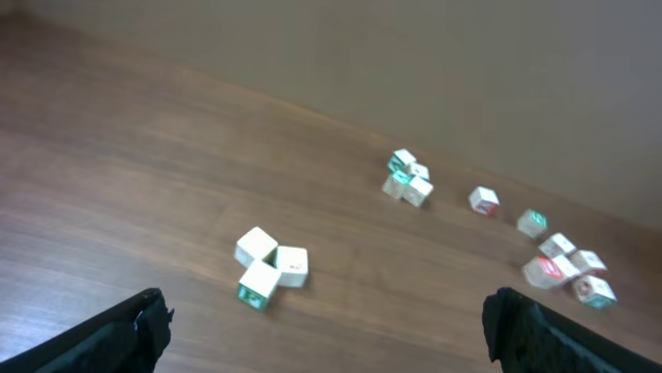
Q1. left or right of the gripper, the pale cube at (256, 247)?
A1. left

Q2. Would the gripper still be short of the pale cube at (256, 247) after advancing 8.6 centimetres in the direction it points?
A2. yes

